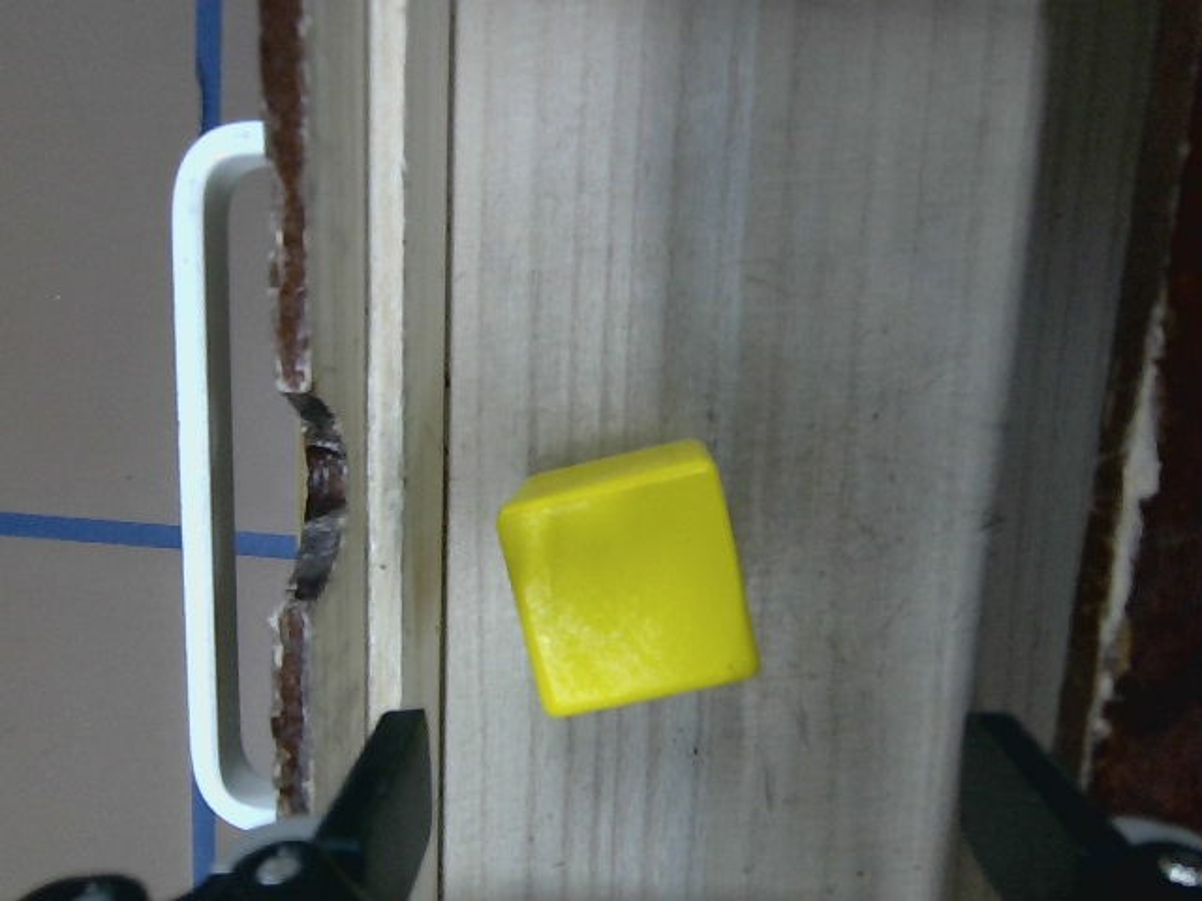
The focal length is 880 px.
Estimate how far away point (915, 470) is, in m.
0.230
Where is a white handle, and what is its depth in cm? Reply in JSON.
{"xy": [209, 490], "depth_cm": 20.5}
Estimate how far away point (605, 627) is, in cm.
18.9
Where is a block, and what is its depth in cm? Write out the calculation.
Position in the image: (630, 579)
Endpoints: (517, 606), (736, 554)
Apparent size = √((736 - 517)² + (606 - 554)²) = 225 px
Physical size ≈ 4.8 cm
Depth = focal length · physical size / apparent size = 880 · 4.8 / 225 = 18.8 cm
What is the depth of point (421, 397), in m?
0.211
